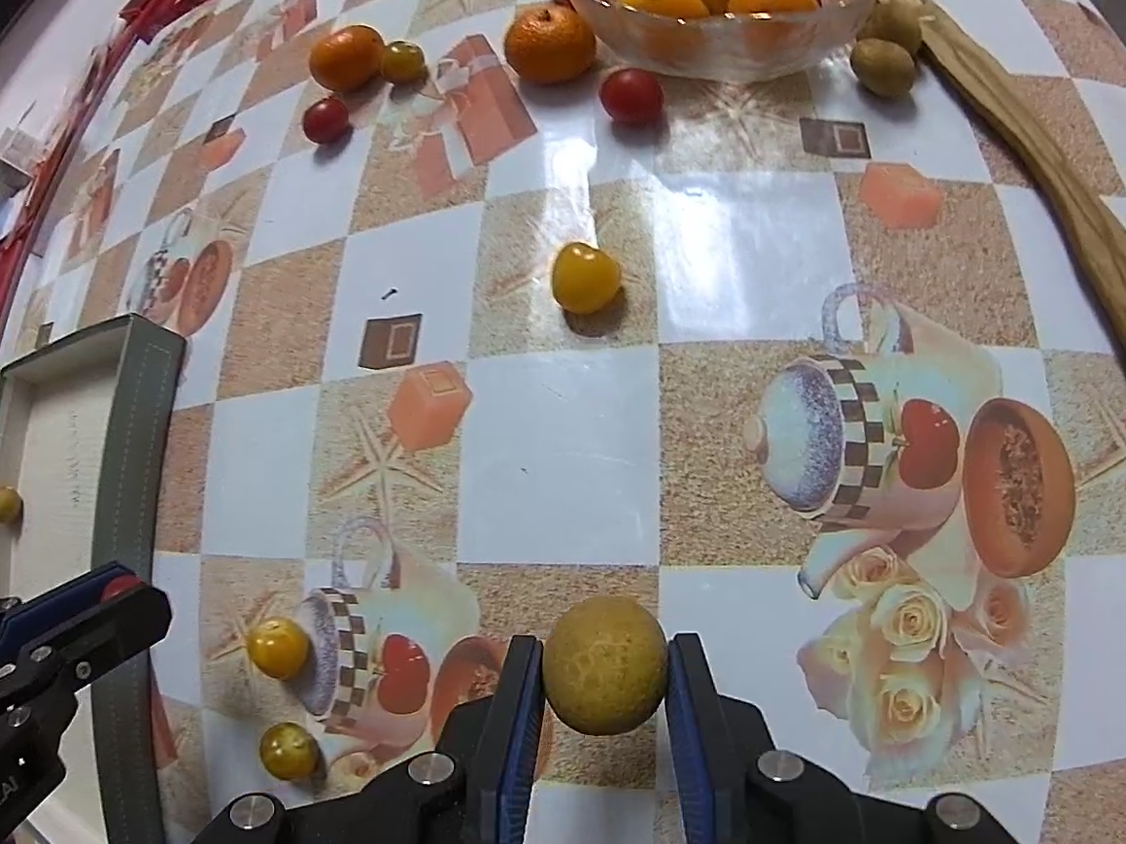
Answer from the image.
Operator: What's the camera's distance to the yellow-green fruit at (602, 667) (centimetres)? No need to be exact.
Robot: 11 cm.
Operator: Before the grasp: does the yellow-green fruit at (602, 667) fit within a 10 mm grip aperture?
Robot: No
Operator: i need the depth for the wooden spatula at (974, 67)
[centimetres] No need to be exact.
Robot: Around 15 cm.
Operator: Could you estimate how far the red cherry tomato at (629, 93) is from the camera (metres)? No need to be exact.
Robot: The depth is 0.17 m.
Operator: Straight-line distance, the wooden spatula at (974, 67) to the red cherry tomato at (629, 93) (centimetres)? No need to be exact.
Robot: Straight line: 14 cm.
